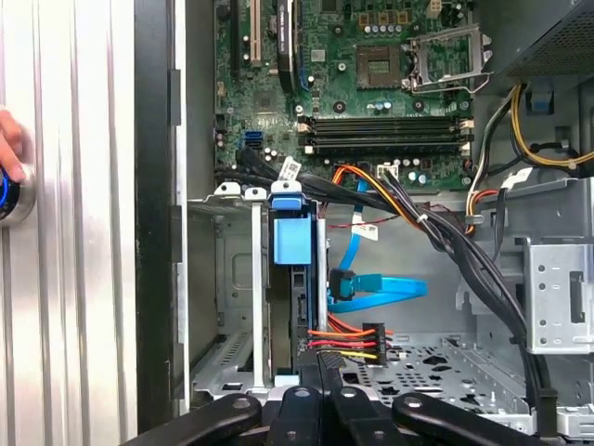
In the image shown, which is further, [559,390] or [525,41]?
[525,41]

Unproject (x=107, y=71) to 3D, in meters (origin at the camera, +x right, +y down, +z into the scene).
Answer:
(-0.199, -0.166, 0.388)

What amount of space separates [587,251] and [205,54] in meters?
0.329

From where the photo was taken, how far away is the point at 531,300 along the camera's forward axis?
205 mm

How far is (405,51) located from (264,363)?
31.2 cm

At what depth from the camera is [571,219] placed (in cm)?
22.0

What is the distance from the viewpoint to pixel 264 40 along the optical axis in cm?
35.8

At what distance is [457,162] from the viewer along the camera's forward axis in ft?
1.154

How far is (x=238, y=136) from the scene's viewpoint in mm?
360

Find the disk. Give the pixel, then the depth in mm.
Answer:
(290, 243), 214 mm

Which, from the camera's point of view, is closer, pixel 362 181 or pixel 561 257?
pixel 561 257

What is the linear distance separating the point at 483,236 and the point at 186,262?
248 mm

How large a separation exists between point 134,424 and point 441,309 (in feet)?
1.112

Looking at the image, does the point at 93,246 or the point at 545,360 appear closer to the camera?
the point at 545,360

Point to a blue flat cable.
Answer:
(377,290)

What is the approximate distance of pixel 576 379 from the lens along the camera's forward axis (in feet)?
0.717

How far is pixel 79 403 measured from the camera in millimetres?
383

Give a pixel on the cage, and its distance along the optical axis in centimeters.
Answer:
(228,358), 27.6 centimeters

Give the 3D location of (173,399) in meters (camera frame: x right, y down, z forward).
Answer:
(-0.067, 0.095, 0.202)

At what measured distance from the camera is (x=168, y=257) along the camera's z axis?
0.659 ft
